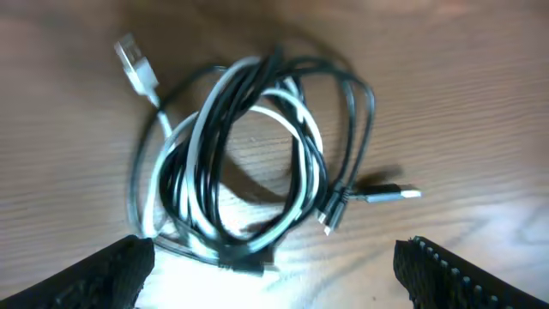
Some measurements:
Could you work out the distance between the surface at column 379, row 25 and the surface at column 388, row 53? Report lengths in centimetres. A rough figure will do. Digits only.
2
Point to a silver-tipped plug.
column 390, row 195
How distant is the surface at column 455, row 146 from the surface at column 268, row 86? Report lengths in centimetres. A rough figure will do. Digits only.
17
